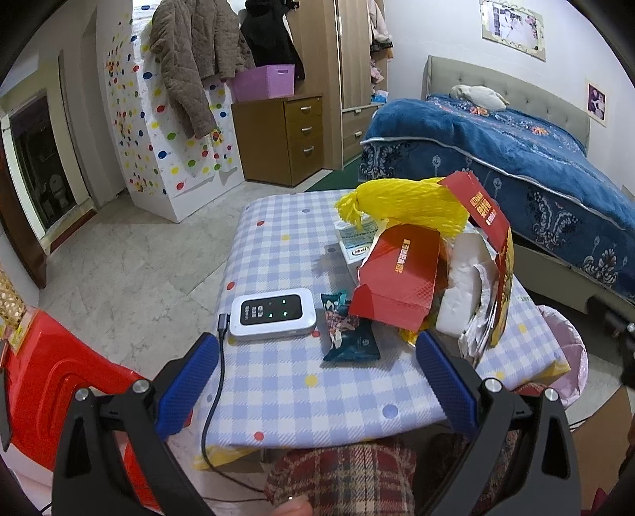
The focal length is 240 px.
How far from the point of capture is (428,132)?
1.661ft

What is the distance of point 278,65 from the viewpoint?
3.521 feet

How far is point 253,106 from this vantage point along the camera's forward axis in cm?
122.8

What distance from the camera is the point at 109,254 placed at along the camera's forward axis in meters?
1.172

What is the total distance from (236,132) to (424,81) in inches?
76.87

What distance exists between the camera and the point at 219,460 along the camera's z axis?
0.561 ft

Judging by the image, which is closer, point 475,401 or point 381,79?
point 475,401

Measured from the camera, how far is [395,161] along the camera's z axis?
2.070 feet

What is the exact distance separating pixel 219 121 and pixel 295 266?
1450 mm

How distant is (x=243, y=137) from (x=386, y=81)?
163.6 cm

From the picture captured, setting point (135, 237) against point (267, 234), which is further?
point (135, 237)

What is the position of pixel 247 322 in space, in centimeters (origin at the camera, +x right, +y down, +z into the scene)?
(-7.6, 5.9, 25.6)

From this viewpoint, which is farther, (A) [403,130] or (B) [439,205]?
(A) [403,130]

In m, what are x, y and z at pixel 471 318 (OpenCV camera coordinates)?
(0.142, 0.047, 0.189)

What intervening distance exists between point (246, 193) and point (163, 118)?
0.750 metres

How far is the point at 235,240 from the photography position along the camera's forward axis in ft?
1.396

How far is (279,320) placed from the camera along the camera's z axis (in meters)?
0.256

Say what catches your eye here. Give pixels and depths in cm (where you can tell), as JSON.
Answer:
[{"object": "torn red box", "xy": [401, 274], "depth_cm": 23.7}, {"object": "red plastic stool", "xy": [52, 385]}, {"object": "blue cover", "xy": [516, 159]}, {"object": "dark teal wrapper", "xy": [349, 334], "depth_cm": 23.7}, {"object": "pink-lined bin", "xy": [572, 349]}, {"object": "table", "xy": [337, 397], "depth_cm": 20.6}]
